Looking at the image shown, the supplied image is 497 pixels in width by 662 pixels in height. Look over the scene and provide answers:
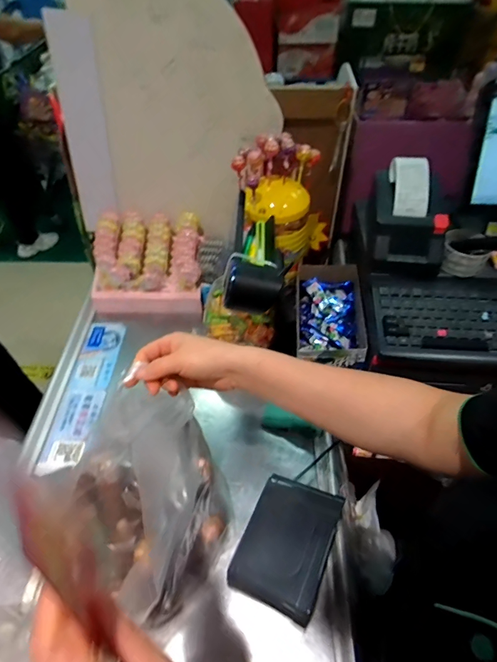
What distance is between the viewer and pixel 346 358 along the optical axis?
27.17 inches

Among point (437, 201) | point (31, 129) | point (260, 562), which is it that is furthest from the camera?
point (31, 129)

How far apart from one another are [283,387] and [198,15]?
62.6 centimetres

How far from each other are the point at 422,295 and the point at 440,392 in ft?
1.056

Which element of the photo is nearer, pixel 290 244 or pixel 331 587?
pixel 331 587

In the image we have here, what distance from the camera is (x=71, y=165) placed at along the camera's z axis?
81.6cm

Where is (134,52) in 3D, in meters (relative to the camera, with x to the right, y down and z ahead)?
(-0.196, -0.481, 0.679)

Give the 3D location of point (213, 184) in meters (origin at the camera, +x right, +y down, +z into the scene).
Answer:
(-0.075, -0.310, 0.832)

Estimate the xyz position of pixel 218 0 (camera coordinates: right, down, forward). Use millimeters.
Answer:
(-47, -526, 626)

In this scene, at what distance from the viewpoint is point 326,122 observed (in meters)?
0.760

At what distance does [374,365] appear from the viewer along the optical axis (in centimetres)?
65.3

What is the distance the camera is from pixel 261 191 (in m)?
0.739

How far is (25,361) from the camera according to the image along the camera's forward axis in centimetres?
211.4

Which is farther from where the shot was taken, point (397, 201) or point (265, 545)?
point (397, 201)

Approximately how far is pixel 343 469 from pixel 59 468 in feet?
1.514

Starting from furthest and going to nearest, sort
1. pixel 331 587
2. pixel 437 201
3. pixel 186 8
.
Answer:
pixel 437 201 → pixel 186 8 → pixel 331 587

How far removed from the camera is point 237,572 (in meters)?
0.438

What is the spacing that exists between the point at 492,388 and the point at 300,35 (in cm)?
201.4

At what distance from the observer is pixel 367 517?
2.050ft

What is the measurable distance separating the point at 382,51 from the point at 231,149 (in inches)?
68.68

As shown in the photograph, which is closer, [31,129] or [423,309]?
[423,309]

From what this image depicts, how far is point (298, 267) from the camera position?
83.2cm

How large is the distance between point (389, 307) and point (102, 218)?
622 millimetres
